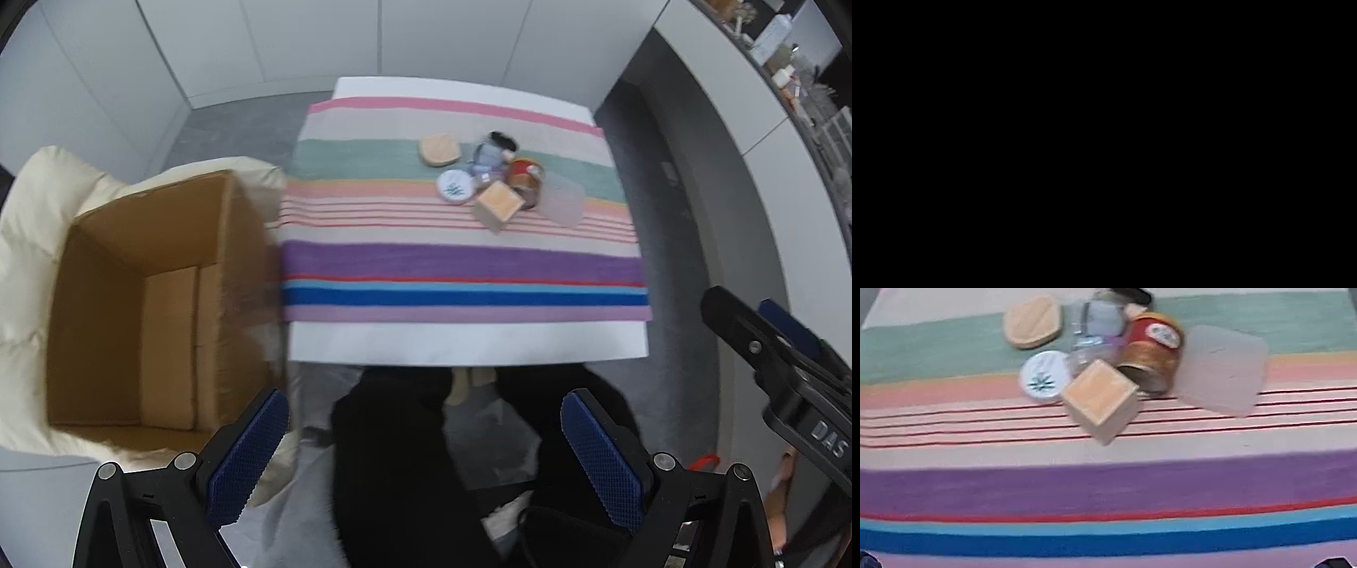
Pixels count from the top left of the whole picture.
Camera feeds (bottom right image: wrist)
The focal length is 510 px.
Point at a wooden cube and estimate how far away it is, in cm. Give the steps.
Location: (1101, 400)
Opposite edges: (1077, 377), (1128, 424)
Apparent span = √((1128 − 1077)² + (424 − 377)²) = 69 px
Physical span ≈ 6.3 cm
Distance = focal length × physical span / apparent span = 510 × 6.3 / 69 = 46.6 cm
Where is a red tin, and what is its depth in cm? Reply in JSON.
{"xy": [1154, 347], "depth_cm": 46.4}
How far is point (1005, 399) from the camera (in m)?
0.52
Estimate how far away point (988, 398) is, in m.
0.53
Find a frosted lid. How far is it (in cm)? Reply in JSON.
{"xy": [1221, 367], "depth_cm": 48.7}
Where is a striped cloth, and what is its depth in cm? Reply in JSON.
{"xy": [1114, 488], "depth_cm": 45.9}
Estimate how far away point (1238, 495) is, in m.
0.44
